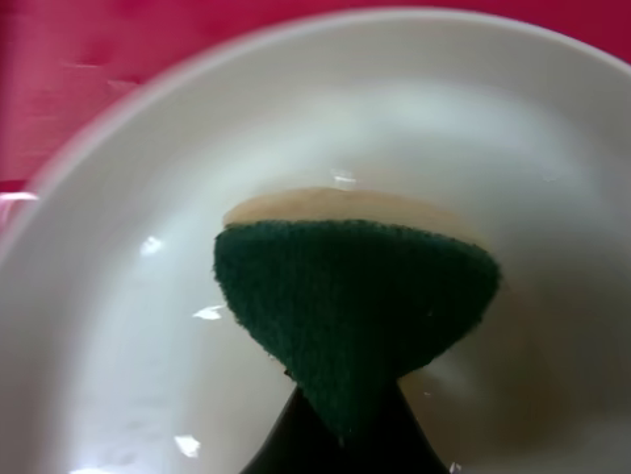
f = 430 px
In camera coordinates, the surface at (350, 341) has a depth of 7.2cm.
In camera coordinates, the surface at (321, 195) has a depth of 9.8cm.
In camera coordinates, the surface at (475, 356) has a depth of 10.2cm.
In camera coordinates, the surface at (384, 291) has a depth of 7.2cm.
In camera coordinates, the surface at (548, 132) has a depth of 9.9cm.
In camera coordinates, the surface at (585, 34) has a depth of 10.1cm.
